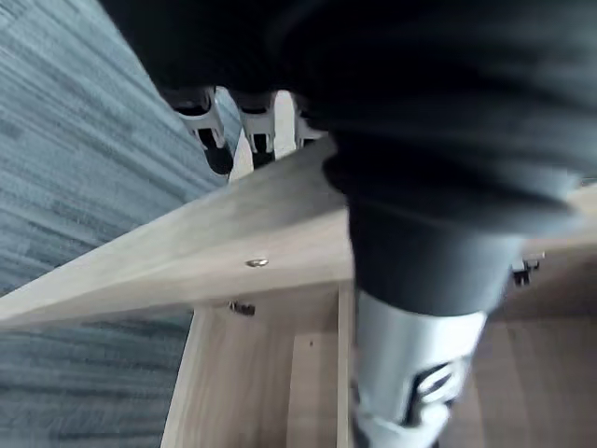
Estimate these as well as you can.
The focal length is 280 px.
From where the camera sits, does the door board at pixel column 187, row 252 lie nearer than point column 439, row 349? No
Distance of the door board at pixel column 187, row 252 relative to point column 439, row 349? 9.7 cm
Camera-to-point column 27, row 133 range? 52.4 cm
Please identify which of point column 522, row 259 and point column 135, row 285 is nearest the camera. Point column 135, row 285
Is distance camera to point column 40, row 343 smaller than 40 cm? No
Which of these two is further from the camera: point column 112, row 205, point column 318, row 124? Point column 112, row 205
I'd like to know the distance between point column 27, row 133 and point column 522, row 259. 80.4 cm
